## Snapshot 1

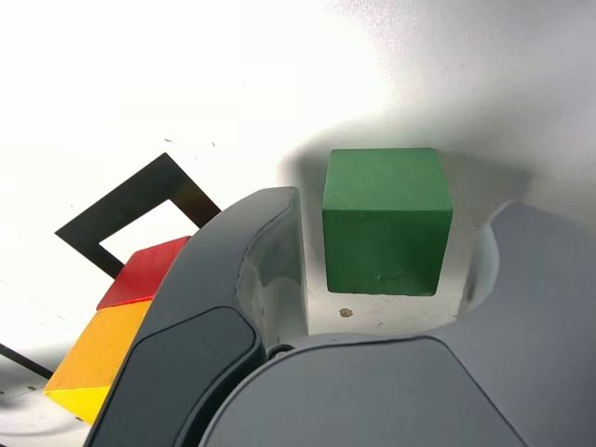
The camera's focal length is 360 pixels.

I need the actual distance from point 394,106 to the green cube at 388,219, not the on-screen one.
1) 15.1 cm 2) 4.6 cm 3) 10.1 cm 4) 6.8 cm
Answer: 2
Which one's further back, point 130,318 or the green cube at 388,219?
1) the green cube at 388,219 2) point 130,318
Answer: 2
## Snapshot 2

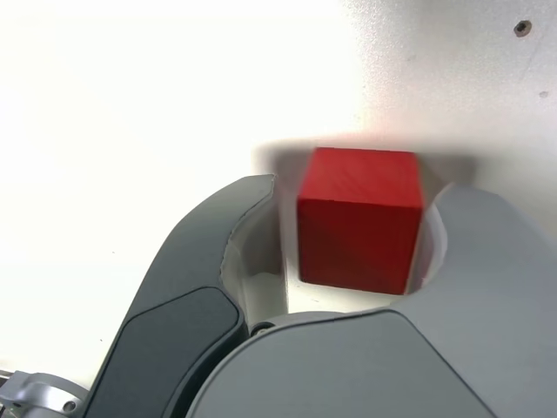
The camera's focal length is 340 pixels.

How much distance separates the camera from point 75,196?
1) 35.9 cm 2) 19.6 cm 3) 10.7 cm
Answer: 2
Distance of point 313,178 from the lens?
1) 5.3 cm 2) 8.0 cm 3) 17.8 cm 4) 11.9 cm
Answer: 4
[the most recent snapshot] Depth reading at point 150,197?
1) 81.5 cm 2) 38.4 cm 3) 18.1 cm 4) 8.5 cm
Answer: 3
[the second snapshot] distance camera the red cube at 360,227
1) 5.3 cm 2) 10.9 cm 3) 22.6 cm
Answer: 2
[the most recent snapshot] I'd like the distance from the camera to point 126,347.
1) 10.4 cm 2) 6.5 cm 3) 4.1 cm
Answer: 2
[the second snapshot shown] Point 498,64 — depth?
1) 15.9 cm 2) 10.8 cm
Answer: 2
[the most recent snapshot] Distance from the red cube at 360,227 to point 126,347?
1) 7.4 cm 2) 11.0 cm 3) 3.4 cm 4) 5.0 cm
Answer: 1
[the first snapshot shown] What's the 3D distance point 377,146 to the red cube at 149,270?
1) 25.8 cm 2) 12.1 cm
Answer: 2
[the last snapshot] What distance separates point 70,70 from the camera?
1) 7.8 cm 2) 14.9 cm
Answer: 2
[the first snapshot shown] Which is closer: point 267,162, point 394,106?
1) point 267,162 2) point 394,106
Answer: 2
